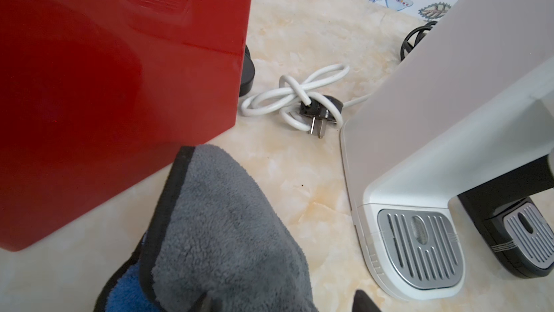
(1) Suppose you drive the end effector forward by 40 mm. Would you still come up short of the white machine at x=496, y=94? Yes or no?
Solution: Yes.
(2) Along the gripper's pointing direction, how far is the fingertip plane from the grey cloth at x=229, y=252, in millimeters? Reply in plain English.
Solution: The along-axis distance from the fingertips to the grey cloth works out to 10 mm.
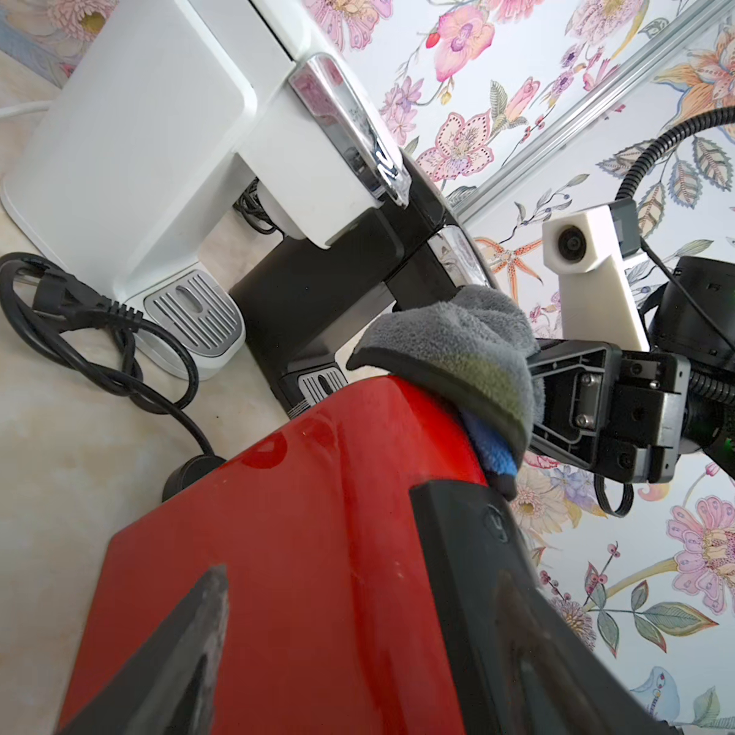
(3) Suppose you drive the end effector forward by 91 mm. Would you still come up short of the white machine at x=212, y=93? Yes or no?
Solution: Yes.
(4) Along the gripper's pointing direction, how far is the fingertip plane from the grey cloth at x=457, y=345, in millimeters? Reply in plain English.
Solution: The along-axis distance from the fingertips to the grey cloth works out to 98 mm.
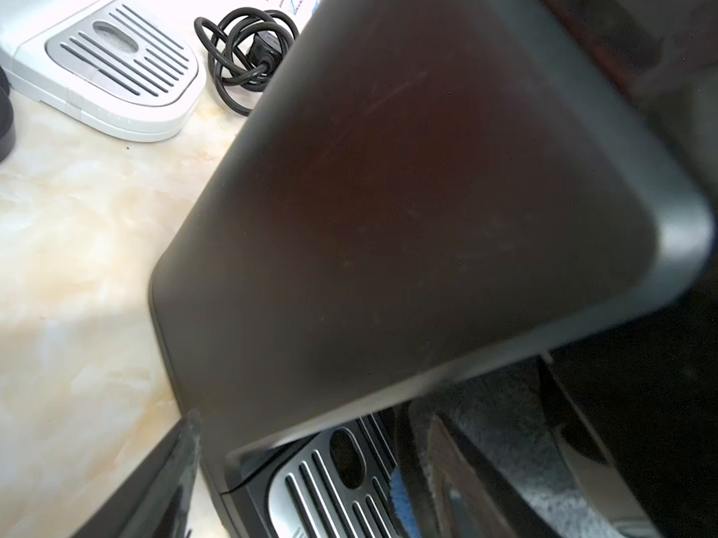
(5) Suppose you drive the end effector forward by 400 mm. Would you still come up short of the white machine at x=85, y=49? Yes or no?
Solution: No.
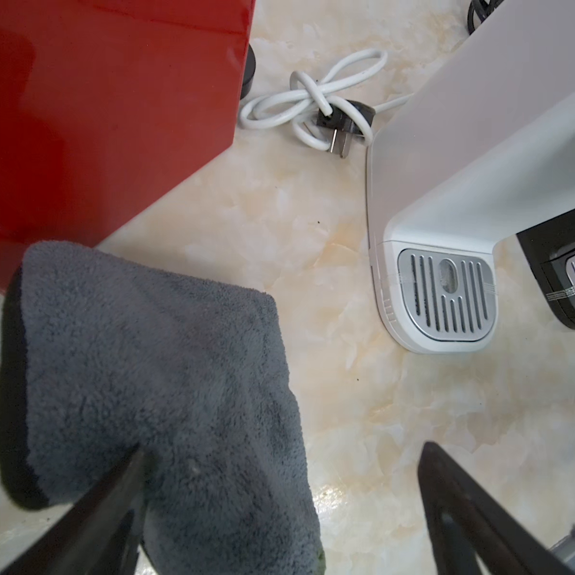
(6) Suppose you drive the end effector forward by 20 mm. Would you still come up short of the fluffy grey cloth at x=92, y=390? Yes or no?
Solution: No.
